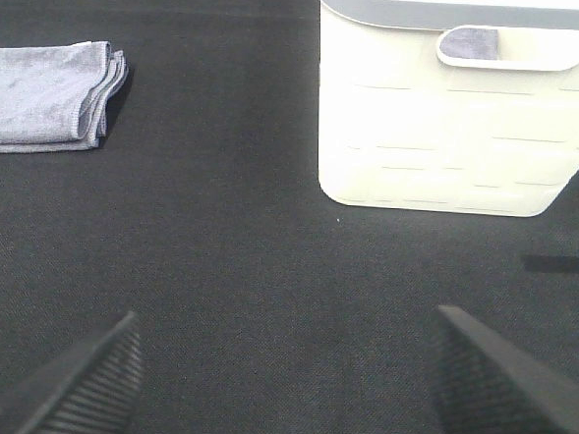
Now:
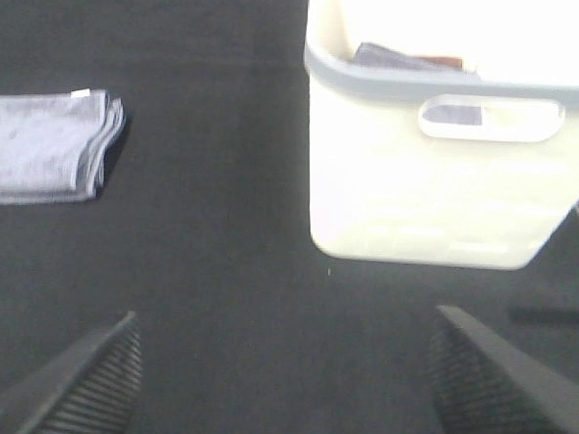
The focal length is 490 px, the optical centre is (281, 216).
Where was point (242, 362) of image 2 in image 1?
[248, 307]
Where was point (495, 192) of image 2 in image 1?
[514, 130]
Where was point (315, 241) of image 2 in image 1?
[323, 188]
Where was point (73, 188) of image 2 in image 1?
[74, 136]
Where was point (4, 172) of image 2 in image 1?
[4, 120]
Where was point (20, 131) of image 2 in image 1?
[20, 80]
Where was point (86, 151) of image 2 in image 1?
[87, 100]
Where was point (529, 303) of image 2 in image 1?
[544, 252]
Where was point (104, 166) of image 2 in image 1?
[106, 115]
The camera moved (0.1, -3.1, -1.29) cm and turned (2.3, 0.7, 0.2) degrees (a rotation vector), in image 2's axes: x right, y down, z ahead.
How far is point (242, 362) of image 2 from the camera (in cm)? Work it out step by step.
Match in image 1: (248, 307)
Lens distortion: small
With the camera's turn undone = (248, 307) rotated by (-2.3, -0.7, -0.2) degrees = (242, 328)
Shift in y = 328 − 362 = -34 px
Pixels from centre = 328 − 216 = 112 px
Depth = (focal length × move down − pixels from centre × move ahead) ÷ shift = (490 × (-3.1) − 112 × (-1.29)) ÷ (-34) = (-1519 − (-144.48)) ÷ (-34) = -1374.52 ÷ (-34) = 40.4 cm
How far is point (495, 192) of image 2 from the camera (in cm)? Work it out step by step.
Match in image 1: (514, 130)
Lens distortion: small
With the camera's turn undone = (514, 130) rotated by (-2.3, -0.7, -0.2) degrees = (505, 150)
Shift in y = 150 − 192 = -42 px
Pixels from centre = 150 − 216 = -66 px
Depth = (focal length × move down − pixels from centre × move ahead) ÷ shift = (490 × (-3.1) − (-66) × (-1.29)) ÷ (-42) = (-1519 − 85.14) ÷ (-42) = -1604.14 ÷ (-42) = 38.2 cm
